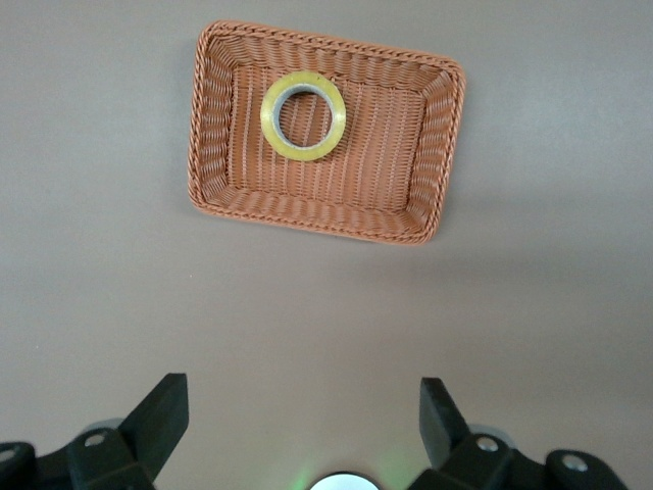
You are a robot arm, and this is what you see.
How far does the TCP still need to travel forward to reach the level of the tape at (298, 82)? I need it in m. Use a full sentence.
Along where the gripper points, the separation between its tips and the tape at (298, 82) is 0.362m.

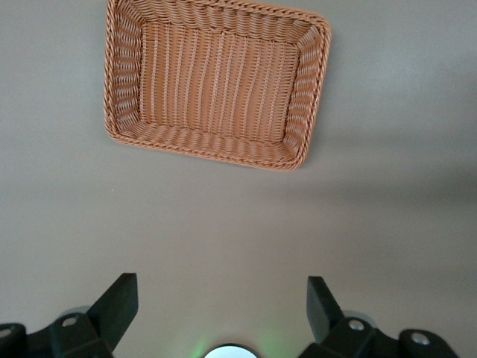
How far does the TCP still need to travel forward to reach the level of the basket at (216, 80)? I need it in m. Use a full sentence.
Along where the gripper points, the separation between its tips and the basket at (216, 80) is 0.361m.

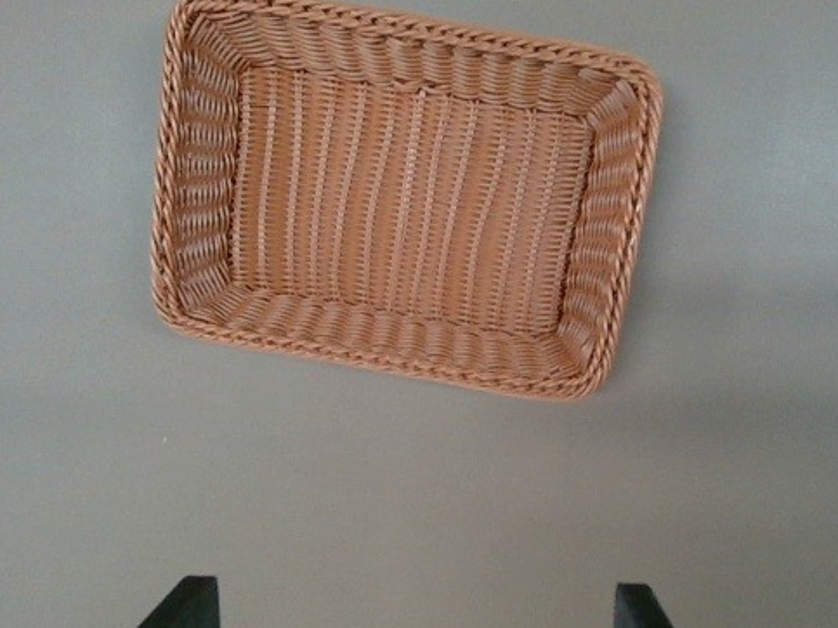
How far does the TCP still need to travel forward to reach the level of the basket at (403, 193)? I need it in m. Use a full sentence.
Along where the gripper points, the separation between its tips and the basket at (403, 193) is 0.376m.

